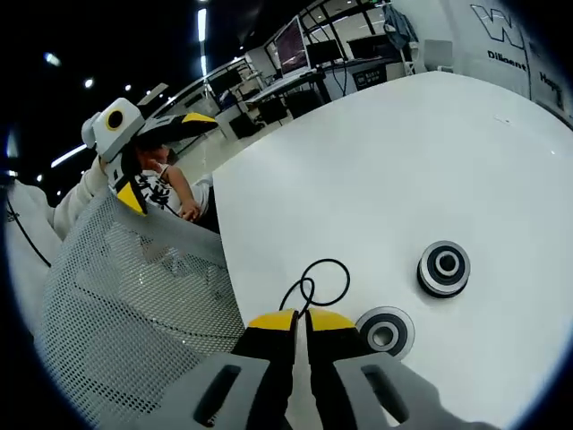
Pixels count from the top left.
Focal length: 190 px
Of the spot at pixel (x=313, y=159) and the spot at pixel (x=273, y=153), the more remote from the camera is the spot at pixel (x=273, y=153).
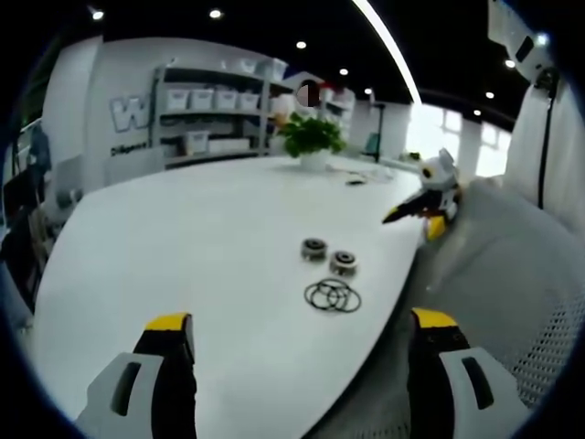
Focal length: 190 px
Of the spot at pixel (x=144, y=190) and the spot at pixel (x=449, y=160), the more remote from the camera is the spot at pixel (x=144, y=190).
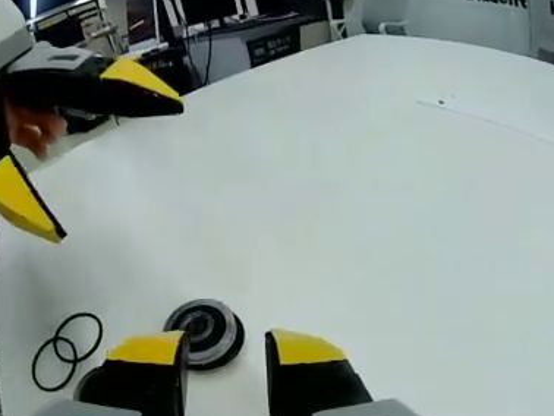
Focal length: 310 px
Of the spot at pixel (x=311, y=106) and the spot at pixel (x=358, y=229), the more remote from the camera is the spot at pixel (x=311, y=106).
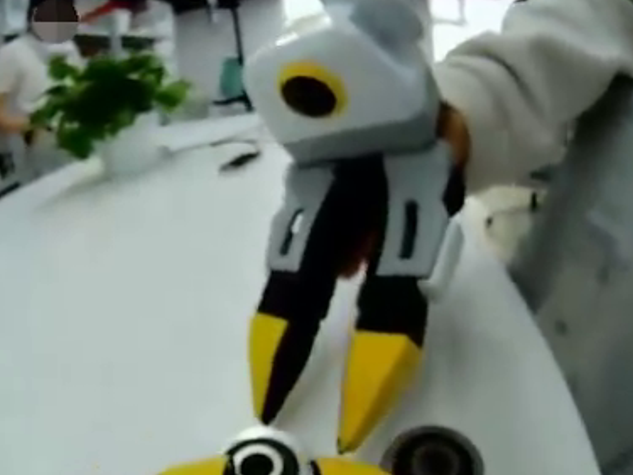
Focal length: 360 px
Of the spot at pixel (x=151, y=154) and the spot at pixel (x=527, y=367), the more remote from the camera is the spot at pixel (x=151, y=154).
